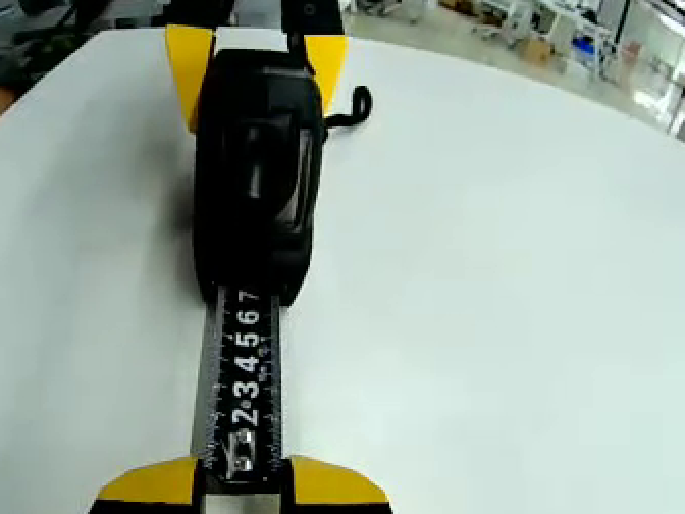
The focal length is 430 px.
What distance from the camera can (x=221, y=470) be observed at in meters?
0.108

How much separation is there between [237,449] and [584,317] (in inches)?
7.55

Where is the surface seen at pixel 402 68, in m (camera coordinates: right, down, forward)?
(0.071, -0.196, 0.424)

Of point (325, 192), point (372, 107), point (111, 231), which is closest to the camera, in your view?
point (111, 231)

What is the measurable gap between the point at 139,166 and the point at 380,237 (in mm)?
143

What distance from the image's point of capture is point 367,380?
0.157 m

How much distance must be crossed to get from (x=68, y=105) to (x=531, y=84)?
21.54 inches

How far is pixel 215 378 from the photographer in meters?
0.129

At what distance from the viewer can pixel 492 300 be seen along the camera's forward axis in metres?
0.203

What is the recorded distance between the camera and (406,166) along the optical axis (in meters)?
0.273

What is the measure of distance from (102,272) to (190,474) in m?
0.111

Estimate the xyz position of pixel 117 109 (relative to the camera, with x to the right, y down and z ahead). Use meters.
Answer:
(-0.162, -0.111, 0.274)

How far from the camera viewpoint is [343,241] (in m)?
0.208

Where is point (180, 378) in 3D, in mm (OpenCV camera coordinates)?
(-55, 43, 139)

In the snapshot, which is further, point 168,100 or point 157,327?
point 168,100

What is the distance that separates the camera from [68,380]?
125mm

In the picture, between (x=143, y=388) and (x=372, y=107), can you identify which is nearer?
(x=143, y=388)

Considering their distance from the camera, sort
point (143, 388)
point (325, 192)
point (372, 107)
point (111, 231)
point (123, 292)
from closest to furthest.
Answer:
point (143, 388)
point (123, 292)
point (111, 231)
point (325, 192)
point (372, 107)

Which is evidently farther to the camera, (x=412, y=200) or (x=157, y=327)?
(x=412, y=200)

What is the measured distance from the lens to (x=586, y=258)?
0.250 metres

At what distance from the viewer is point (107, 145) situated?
0.777 feet

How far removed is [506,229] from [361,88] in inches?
6.57

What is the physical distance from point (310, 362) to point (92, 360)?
0.081m
